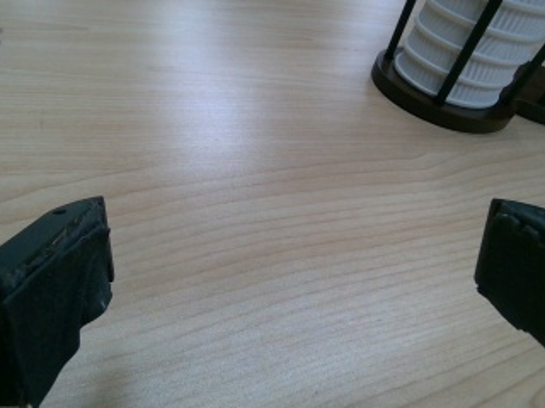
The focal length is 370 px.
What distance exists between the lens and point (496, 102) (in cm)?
27.3

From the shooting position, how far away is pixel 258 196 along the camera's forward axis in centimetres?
16.9

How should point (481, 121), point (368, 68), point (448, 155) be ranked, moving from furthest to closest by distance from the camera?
point (368, 68) → point (481, 121) → point (448, 155)

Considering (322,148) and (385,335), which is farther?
(322,148)

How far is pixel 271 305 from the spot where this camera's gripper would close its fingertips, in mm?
40

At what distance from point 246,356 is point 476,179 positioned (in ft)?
0.572

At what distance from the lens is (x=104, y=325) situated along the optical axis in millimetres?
113

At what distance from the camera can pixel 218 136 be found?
7.64 inches

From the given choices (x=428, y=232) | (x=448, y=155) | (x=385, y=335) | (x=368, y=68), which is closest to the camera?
(x=385, y=335)

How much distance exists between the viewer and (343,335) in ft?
0.426

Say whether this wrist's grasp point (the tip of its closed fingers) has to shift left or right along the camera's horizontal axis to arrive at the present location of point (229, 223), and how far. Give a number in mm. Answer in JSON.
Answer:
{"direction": "left", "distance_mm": 23}

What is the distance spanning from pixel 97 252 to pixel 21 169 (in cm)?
10.3

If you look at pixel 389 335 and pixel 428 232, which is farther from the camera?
pixel 428 232

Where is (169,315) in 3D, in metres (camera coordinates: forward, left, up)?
(0.121, 0.034, -0.037)

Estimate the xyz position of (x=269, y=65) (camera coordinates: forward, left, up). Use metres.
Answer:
(0.266, 0.002, 0.100)

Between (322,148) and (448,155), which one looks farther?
(448,155)

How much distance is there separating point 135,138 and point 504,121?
0.806 ft

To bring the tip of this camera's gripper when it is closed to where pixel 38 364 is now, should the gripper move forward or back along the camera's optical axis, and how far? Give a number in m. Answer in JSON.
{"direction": "back", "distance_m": 0.053}

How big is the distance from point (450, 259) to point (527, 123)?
0.620 ft

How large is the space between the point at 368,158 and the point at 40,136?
0.549ft

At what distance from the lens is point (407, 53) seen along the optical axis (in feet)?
0.863

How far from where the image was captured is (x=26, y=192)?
0.141 metres

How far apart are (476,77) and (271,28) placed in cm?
16.6

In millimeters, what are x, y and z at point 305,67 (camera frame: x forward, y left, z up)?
(277, -25, 102)

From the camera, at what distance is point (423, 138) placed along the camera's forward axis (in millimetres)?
240

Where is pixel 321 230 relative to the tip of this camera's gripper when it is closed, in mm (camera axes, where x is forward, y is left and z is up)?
(51, -16, -9)

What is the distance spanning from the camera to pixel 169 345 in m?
0.114
